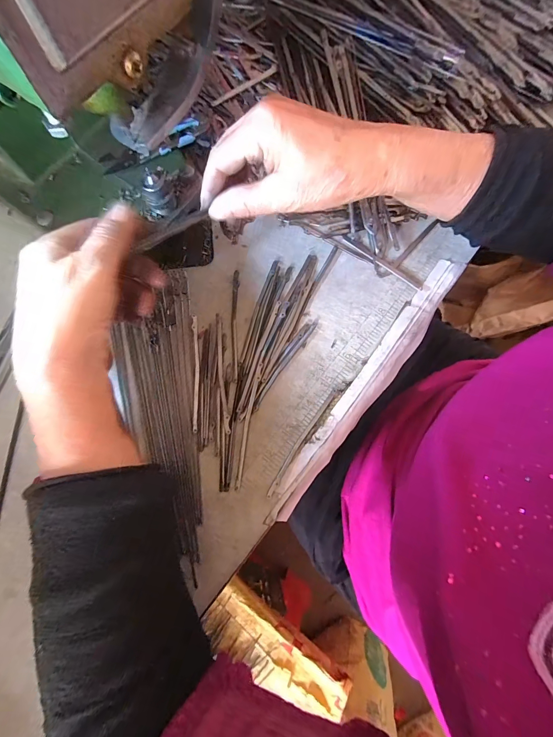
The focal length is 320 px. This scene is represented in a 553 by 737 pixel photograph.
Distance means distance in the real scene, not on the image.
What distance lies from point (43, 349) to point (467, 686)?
0.239 metres

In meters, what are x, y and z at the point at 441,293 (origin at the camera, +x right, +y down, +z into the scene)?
(0.141, -0.065, 0.279)

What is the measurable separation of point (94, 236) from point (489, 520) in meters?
0.286

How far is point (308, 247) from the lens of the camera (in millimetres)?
288

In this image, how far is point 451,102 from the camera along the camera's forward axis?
0.287 metres

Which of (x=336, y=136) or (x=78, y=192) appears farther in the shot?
(x=78, y=192)

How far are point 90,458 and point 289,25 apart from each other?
400mm

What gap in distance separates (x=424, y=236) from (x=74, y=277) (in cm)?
27.7

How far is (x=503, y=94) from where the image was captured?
29.7 cm

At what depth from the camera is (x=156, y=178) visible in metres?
0.235

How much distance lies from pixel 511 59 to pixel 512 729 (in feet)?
1.523

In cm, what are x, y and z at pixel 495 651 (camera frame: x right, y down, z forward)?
(9.0, 11.6, 13.2)

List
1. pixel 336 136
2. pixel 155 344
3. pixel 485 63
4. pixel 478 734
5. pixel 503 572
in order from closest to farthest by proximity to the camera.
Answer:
pixel 478 734
pixel 503 572
pixel 336 136
pixel 155 344
pixel 485 63

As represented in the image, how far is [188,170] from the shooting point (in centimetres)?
26.1

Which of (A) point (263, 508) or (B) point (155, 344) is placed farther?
(B) point (155, 344)

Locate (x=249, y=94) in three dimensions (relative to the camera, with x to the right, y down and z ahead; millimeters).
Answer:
(-26, -259, 308)

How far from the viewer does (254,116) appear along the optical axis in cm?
19.0

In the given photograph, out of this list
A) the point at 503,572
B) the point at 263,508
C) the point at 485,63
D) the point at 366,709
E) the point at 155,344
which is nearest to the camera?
the point at 503,572

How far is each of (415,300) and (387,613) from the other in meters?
0.273

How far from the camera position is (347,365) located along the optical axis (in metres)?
0.266

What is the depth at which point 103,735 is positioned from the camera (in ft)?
0.447

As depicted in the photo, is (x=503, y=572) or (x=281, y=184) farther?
(x=281, y=184)

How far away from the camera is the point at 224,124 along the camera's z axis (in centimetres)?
30.5
